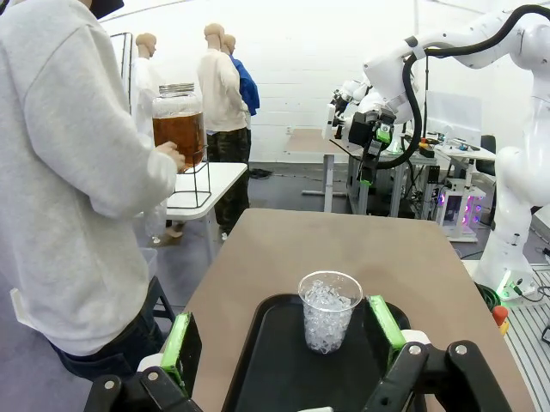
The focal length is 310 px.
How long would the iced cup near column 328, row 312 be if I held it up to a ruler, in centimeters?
11.9 centimetres
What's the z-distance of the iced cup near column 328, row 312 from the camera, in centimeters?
38.9 centimetres
